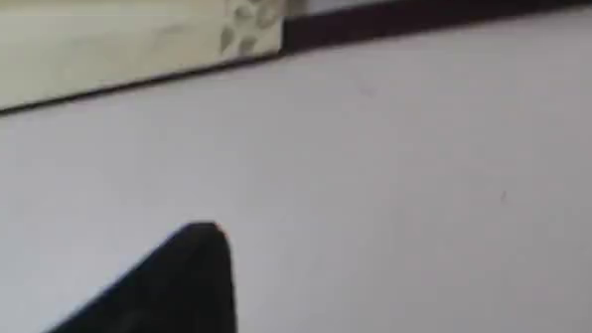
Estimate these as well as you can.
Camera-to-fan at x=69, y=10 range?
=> 31.3 centimeters
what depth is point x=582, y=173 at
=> 22.8 centimeters
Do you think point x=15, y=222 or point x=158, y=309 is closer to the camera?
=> point x=158, y=309
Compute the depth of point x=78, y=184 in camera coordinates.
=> 29.9 centimeters
